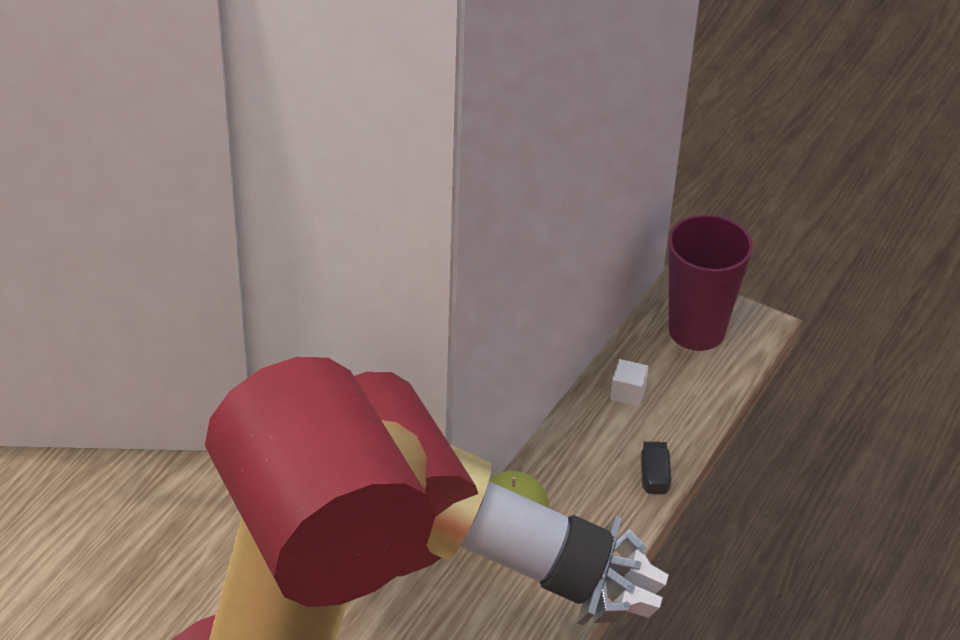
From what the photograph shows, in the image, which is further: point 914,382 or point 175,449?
point 914,382

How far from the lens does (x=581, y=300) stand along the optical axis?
1722 millimetres

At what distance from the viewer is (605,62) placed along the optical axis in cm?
154.1

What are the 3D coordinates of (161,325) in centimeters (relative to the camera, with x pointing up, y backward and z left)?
(-0.5, -161.0, 26.4)

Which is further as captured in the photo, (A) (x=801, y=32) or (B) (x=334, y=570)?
(A) (x=801, y=32)

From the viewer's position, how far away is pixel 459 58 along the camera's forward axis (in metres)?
1.305

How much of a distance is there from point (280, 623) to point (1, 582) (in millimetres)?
473

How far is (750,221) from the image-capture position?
11.016 ft

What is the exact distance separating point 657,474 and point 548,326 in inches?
6.40

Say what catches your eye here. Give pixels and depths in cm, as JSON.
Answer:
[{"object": "cup", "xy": [700, 288], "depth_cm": 176.3}, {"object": "block", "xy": [629, 382], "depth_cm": 176.1}]

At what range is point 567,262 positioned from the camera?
1.650m

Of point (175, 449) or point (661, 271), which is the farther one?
point (661, 271)

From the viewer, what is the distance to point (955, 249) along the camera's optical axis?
10.901 ft

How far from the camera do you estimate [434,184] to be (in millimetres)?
1389

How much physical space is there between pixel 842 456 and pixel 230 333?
61.98 inches

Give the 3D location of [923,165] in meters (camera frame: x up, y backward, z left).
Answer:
(0.276, -3.479, -0.794)

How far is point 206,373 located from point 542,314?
0.290m

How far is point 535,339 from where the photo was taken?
1.656 m
